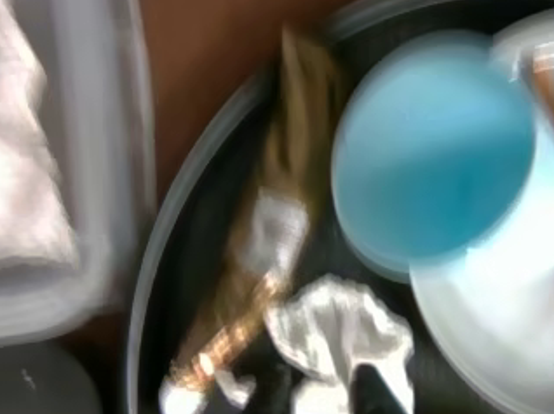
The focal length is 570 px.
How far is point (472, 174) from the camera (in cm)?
22.4
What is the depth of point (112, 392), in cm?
24.4
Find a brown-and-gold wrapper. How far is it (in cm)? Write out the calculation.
Position in the image: (284, 199)
Edges: (221, 368), (327, 52)
Size in pixels = √((327 − 221)² + (368 − 52)²) = 333 px
Actual size ≈ 14.1 cm
Depth = focal length × actual size ÷ size in pixels = 570 × 14.1 ÷ 333 = 24.1 cm
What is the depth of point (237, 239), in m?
0.236
